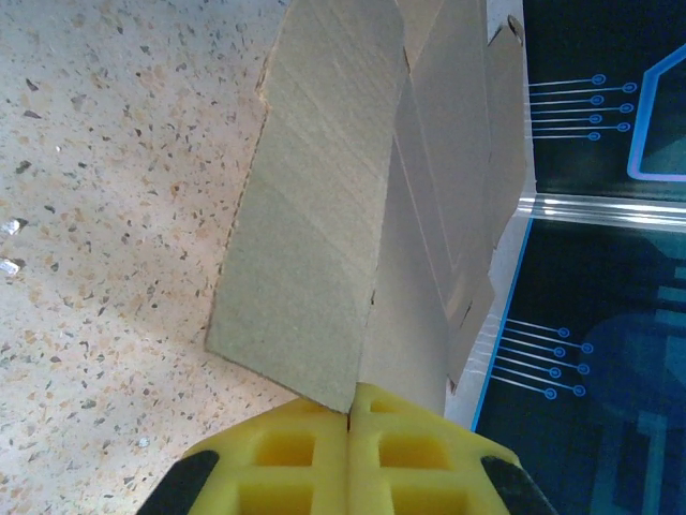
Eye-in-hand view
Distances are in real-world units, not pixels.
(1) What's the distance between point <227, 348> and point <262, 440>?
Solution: 1.7 cm
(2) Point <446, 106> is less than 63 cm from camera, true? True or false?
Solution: true
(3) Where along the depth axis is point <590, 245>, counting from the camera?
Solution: 77.7 cm
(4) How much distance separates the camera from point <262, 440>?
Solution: 6.9 cm
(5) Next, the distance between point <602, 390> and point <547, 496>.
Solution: 18.4 cm
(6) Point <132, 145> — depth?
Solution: 13.6 cm
